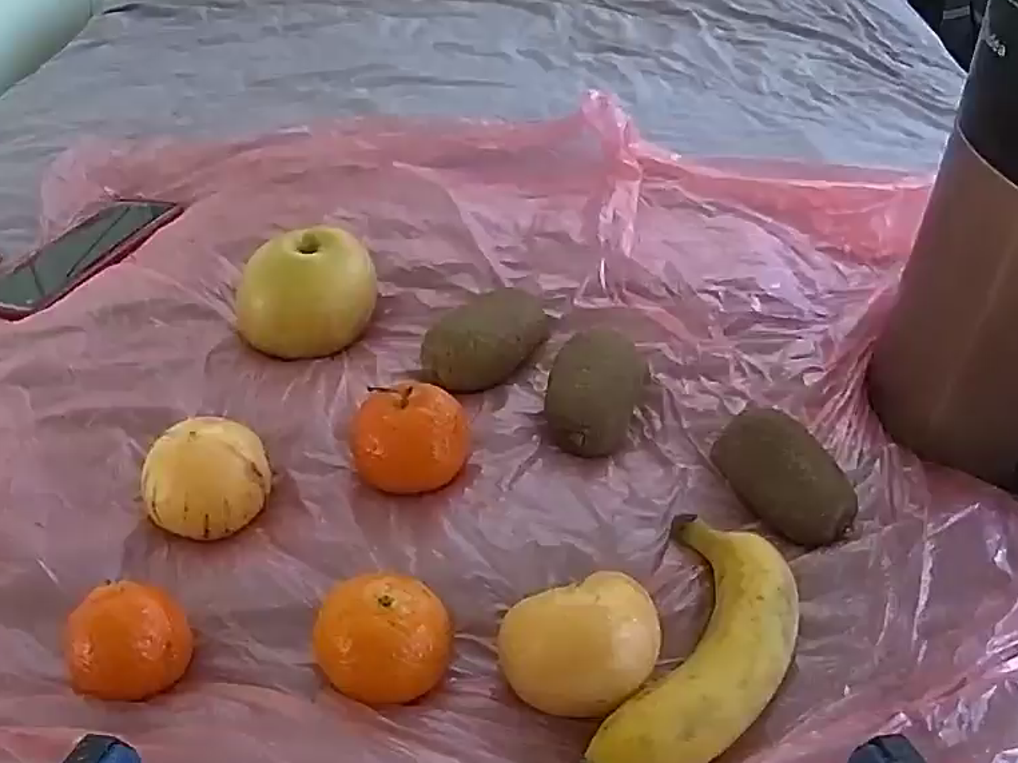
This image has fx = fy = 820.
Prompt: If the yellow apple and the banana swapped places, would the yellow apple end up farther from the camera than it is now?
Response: No

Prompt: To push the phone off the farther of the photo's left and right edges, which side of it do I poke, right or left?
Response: Left

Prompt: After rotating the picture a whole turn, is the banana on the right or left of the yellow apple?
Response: Right

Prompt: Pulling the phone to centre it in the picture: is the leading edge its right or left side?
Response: Right

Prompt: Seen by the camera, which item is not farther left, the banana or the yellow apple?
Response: The banana

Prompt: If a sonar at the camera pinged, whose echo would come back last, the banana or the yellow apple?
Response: The yellow apple

